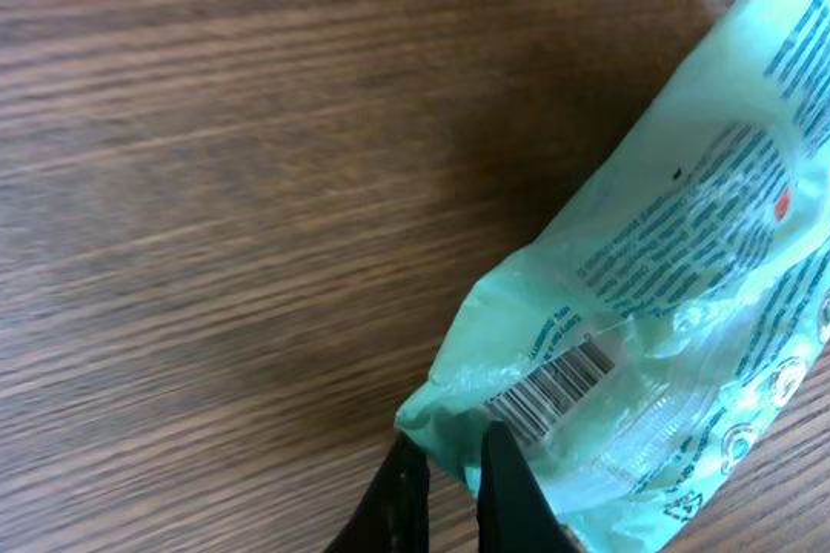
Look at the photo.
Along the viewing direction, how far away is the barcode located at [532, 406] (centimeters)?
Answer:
8.6 cm, roughly.
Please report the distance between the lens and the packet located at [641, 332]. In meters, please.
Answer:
That's 0.085 m.
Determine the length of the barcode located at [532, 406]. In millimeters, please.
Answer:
It's about 20 mm long.
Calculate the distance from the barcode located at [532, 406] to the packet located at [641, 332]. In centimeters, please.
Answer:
roughly 2.2 cm
